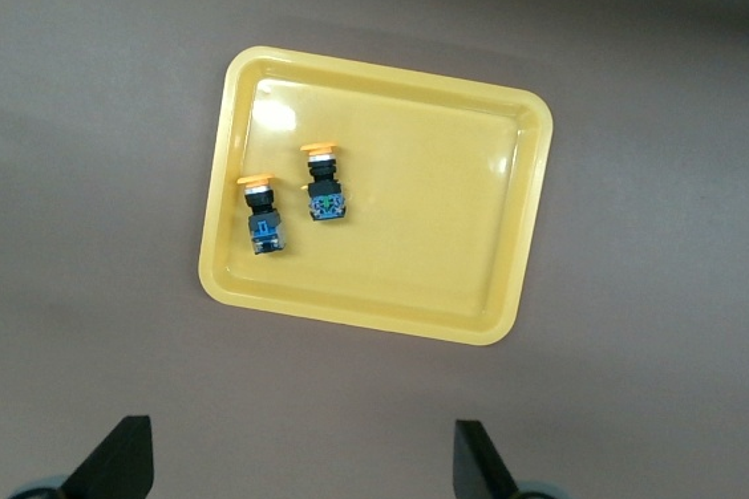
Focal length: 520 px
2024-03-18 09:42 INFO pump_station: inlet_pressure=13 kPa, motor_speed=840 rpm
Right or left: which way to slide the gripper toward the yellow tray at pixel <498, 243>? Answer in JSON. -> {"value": "right"}
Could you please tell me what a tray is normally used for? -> A tray is normally used for holding or carrying several items together.
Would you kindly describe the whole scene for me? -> A shallow yellow tray with rounded corners sits at a slight tilt on a plain grey surface. Two similar parts with orange caps, black middles and blue bases lie in its left half, and the rest of the tray is empty. Two dark gripper fingers are visible along the bottom edge of the image.
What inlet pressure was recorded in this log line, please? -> 13 kPa.
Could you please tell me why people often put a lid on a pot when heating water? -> A lid keeps heat in, so the water boils sooner.
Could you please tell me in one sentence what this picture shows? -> The picture shows a yellow tray on a grey surface, holding two small components with orange tops and blue bases.
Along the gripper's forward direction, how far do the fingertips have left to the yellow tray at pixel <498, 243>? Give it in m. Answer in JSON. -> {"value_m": 0.39}
